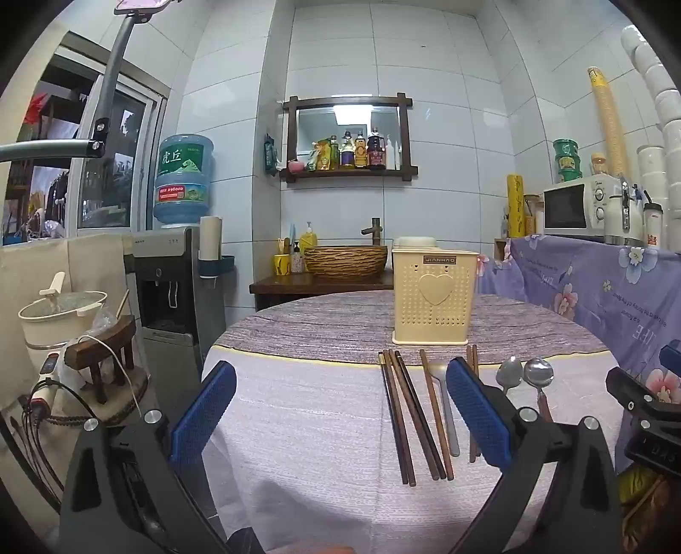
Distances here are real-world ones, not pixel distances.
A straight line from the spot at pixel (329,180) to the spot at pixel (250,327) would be 114.1 cm long.
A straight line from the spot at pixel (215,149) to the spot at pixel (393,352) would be 121.1 cm long.
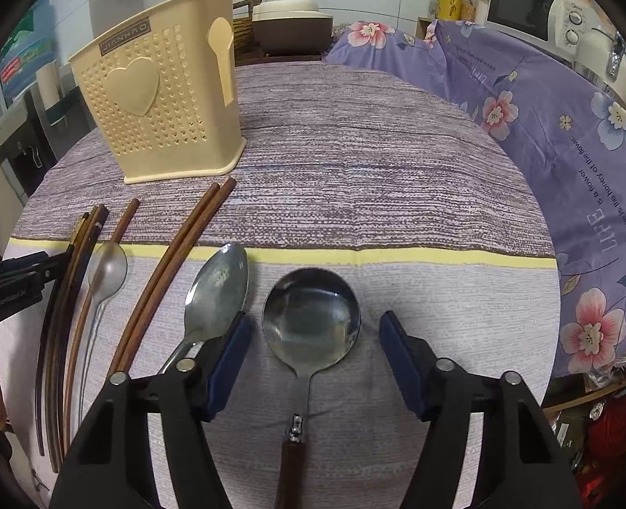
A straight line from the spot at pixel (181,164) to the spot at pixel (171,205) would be 4.2 cm long.
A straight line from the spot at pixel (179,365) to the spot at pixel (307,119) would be 27.2 cm long.
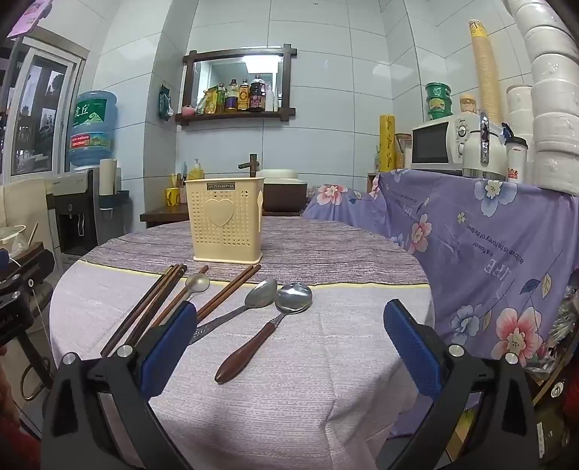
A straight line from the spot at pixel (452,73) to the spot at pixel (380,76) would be 64.4 cm long.
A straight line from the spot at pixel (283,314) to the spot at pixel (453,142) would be 91.8 cm long.
